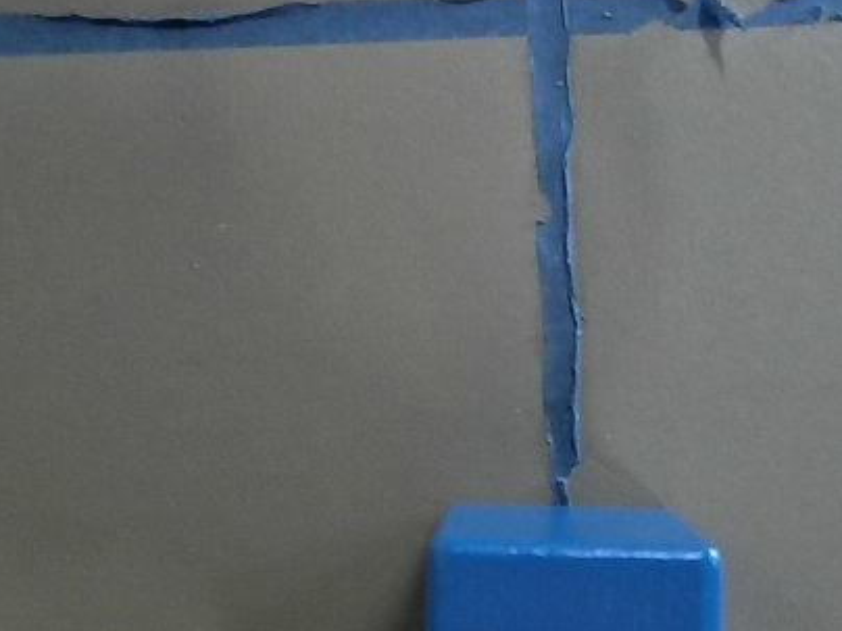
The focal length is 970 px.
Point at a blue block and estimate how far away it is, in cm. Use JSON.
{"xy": [534, 586], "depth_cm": 17.3}
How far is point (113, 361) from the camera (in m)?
0.217
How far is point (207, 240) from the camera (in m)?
0.219
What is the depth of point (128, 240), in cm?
21.9
